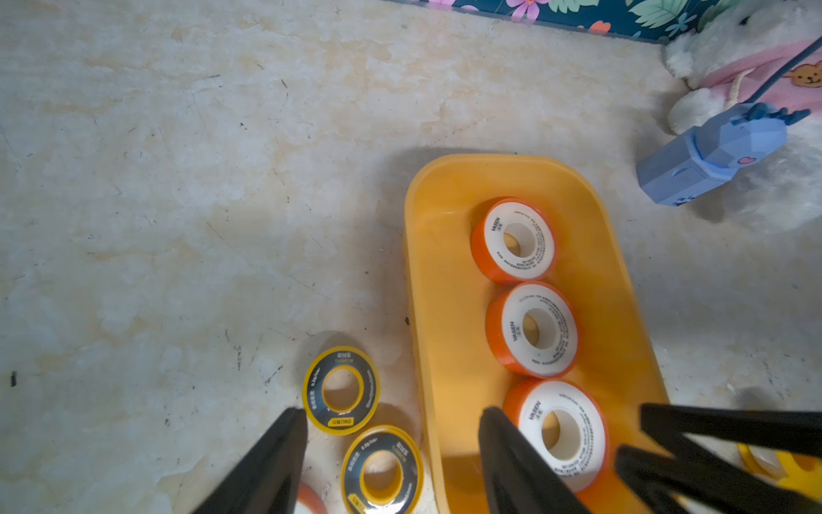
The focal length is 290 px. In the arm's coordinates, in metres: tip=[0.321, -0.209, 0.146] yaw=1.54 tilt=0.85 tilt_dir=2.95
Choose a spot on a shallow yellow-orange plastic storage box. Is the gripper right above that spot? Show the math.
Shallow yellow-orange plastic storage box: at (458, 186)
Where the gripper would land: (370, 397)
Error right in the image ~ 0.065 m
Error up in the image ~ 0.151 m
Image right, in the arm's axes = (cos(yaw), sin(yaw)) = (cos(1.54), sin(1.54)) = (0.031, 1.000)
Image up, in the arm's axes = (-sin(yaw), cos(yaw)) = (-1.000, 0.031)
Move = error right * image right + error up * image up = 0.065 * (0.031, 1.000) + 0.151 * (-1.000, 0.031) = (-0.149, 0.070) m
Goal = tip + move = (0.321, -0.209) + (-0.149, 0.070) = (0.172, -0.139) m
Length of the move = sqrt((-0.149)**2 + 0.070**2) = 0.165 m
Lined up (within 0.02 m)? 0.165 >= 0.02, so no
